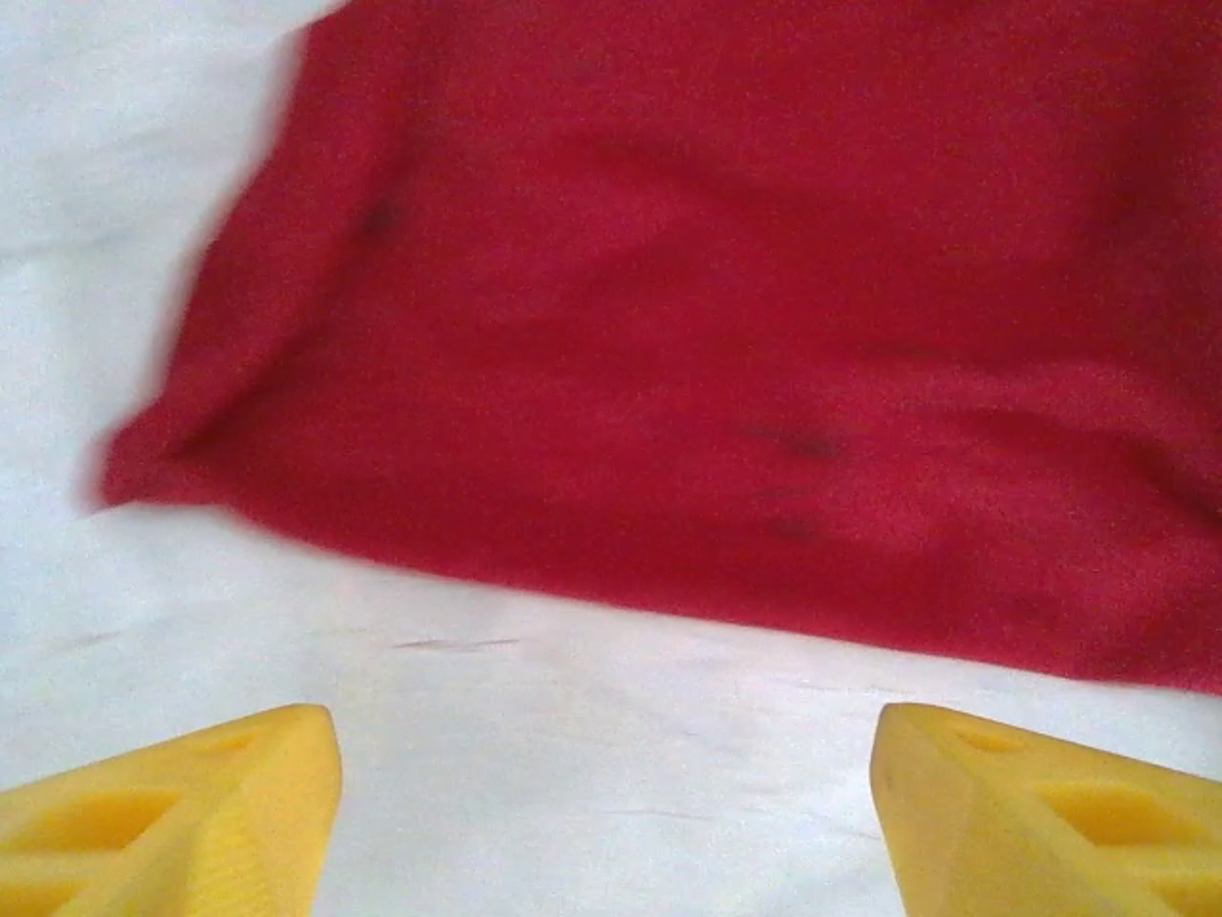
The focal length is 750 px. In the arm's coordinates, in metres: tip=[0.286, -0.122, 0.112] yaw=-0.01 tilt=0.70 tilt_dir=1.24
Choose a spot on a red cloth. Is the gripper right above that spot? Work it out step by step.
Red cloth: at (770, 314)
Going straight down, the gripper lands at: (507, 683)
Error right in the picture ≈ 0.069 m
Error up in the picture ≈ 0.096 m
Picture right, in the arm's axes = (cos(yaw), sin(yaw)) = (cos(-0.01), sin(-0.01)) = (1.000, -0.010)
Picture up, in the arm's axes = (-sin(yaw), cos(yaw)) = (0.010, 1.000)
Move = error right · picture right + error up · picture up = 0.069 · (1.000, -0.010) + 0.096 · (0.010, 1.000) = (0.070, 0.095) m
Target = tip + move = (0.286, -0.122) + (0.070, 0.095) = (0.356, -0.027) m
Length of the move = √(0.070² + 0.095²) = 0.118 m
Lined up (within 0.02 m)? 0.118 ≥ 0.02, so no
